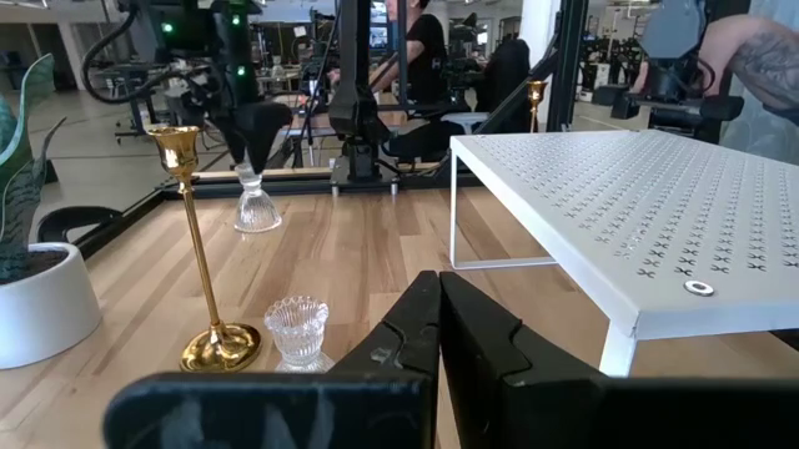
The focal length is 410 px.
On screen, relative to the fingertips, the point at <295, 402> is lower.
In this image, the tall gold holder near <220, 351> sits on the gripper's left.
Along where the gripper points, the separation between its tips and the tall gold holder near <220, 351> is 18.6 cm.
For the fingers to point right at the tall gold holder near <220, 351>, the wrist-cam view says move down.
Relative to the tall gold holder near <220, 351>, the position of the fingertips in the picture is higher.
